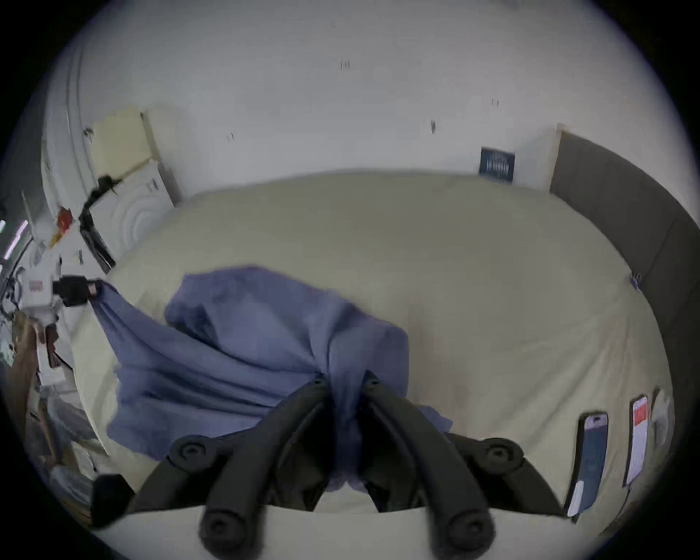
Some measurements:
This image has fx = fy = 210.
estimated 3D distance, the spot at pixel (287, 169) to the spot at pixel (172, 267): 28.2 inches.
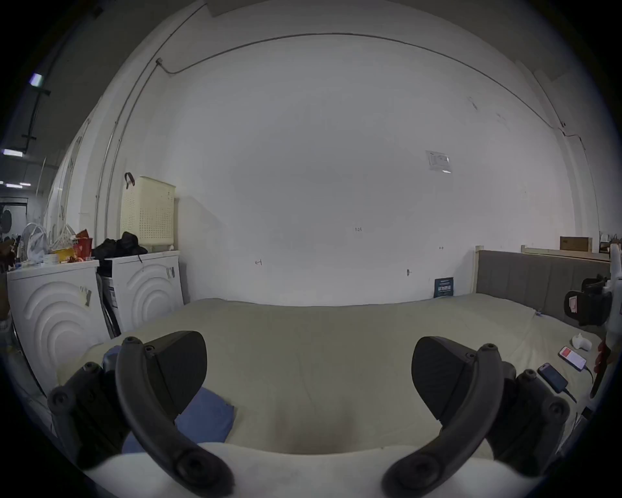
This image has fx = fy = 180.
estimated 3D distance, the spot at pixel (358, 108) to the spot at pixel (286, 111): 20.9 inches.
